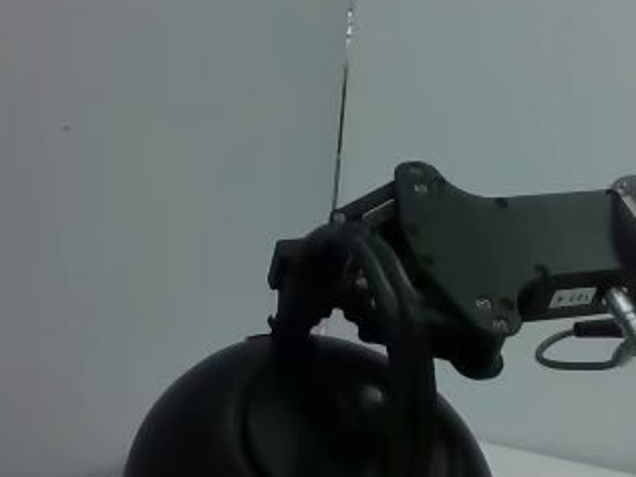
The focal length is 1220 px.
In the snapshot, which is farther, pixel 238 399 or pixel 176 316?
pixel 176 316

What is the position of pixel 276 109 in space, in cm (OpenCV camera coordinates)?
(-2.9, -9.1, 85.7)

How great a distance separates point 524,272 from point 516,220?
2.3 centimetres

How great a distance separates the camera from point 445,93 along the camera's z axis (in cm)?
91.4

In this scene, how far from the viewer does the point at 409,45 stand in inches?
36.41

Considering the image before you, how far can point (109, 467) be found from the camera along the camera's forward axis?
2.411ft

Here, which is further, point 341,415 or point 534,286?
point 534,286

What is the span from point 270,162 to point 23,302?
258 mm

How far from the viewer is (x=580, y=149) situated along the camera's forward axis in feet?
2.860

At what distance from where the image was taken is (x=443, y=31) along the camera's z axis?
2.996 feet

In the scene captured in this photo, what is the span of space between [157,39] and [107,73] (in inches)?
2.02

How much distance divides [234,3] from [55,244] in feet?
0.724

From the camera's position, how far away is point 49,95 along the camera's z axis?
64.9 cm

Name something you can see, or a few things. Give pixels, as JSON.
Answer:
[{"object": "handle", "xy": [403, 381]}]

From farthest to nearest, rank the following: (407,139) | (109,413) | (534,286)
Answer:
(407,139), (109,413), (534,286)

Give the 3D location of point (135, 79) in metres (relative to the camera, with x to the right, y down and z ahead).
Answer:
(-0.107, -0.093, 0.712)

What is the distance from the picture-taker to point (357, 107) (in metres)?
0.945

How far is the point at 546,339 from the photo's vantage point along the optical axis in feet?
2.704
